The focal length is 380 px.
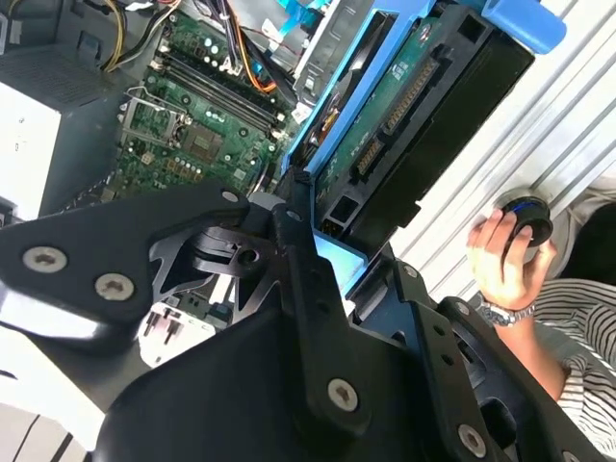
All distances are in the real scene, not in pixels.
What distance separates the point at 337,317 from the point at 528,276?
48.5cm

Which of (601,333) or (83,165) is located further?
(601,333)

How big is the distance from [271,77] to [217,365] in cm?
34.5

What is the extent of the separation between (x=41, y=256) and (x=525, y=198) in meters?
0.52

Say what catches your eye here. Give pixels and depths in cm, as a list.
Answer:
- disk [404, 125]: 11.5 cm
- black knob [528, 218]: 46.0 cm

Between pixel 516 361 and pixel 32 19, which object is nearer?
pixel 516 361

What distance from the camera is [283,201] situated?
13.0cm

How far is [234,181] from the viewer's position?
0.49 meters

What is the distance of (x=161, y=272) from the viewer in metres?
0.09

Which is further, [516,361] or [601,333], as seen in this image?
[601,333]

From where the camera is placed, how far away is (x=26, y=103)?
1.029 ft

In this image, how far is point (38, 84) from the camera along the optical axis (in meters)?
0.33

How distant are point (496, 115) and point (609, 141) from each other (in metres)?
0.14

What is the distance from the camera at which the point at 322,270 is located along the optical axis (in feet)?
0.31

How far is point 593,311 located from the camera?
28.25 inches

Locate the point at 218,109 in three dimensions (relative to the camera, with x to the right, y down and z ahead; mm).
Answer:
(-101, -140, 444)

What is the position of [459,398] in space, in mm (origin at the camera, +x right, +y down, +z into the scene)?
(30, 34, 75)

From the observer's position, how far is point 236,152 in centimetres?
47.1
